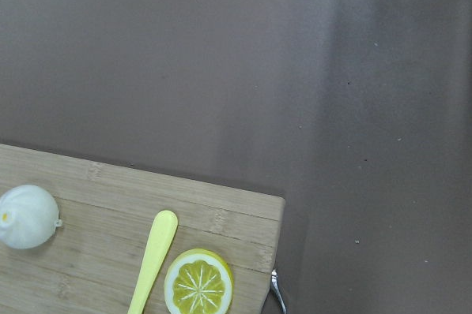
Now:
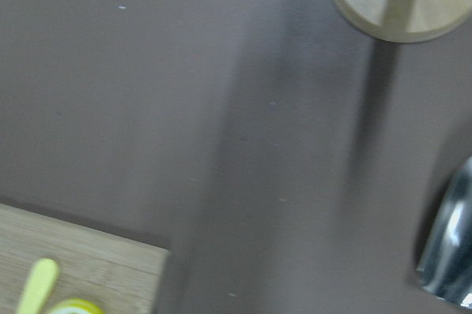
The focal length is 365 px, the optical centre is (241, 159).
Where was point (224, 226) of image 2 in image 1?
[340, 171]
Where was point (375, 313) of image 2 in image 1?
out of view
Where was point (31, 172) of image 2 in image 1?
[140, 134]
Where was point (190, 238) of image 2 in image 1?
[305, 186]
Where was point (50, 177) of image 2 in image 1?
[160, 136]
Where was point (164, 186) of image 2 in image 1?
[274, 136]
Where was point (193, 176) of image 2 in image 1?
[302, 123]
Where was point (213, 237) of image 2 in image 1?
[329, 182]
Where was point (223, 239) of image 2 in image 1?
[340, 184]
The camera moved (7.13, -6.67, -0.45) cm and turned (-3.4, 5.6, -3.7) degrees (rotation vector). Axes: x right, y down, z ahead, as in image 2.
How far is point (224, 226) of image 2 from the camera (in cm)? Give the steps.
Same point in image 1: (340, 171)
Lens distortion: small
Corrected for the turn = (340, 171) rotated by (3.4, -5.6, 3.7) degrees = (302, 154)
Parallax in x = 302 - 224 = 78 px
Pixels from centre = 302 - 241 = 61 px
Depth = (focal length * move right - pixels from centre * move ahead) / parallax = (365 * 7.13 - 61 * (-0.45)) / 78 = (2602.45 - (-27.45)) / 78 = 2629.9 / 78 = 33.7 cm
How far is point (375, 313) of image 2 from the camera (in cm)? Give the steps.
Same point in image 1: out of view, so can't triangulate
Depth by eye ≈ 32.1 cm
